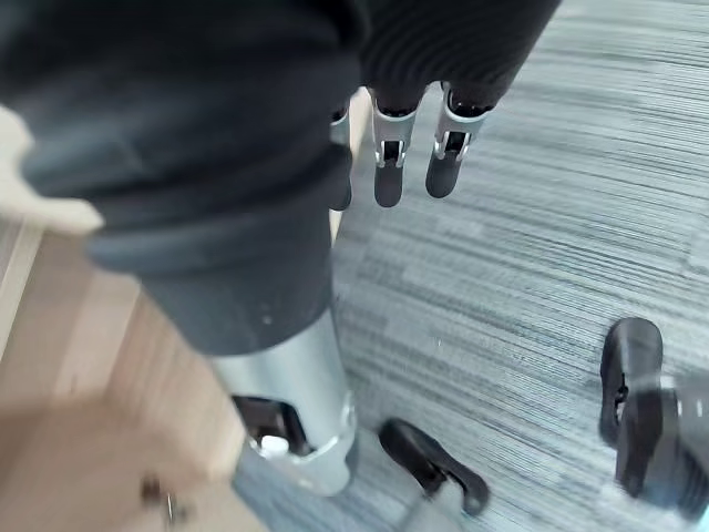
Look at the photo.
Point <134, 502> — depth? Reply in plain English.
Answer: In camera coordinates, point <134, 502> has a depth of 52.2 centimeters.
What depth would a depth sensor at the camera report for point <295, 326>? Reply in plain English.
Answer: From the lens, point <295, 326> is about 6.8 centimeters away.
Estimate how far from the lens point <619, 79> is. Reply in plain English.
Answer: Along the camera's viewing axis, point <619, 79> is 52.2 centimeters out.
depth of point <479, 498>
Reply in plain English.
Answer: From where the picture was taken, point <479, 498> is about 51.9 centimeters away.
What is the distance between the camera and point <225, 131>? Reply in plain English.
Answer: The range from the camera to point <225, 131> is 4.4 centimeters.
Guess how far point <24, 464> is from the lens. Reply in plain English.
Answer: Relative to the camera, point <24, 464> sits at a depth of 49.6 centimeters.
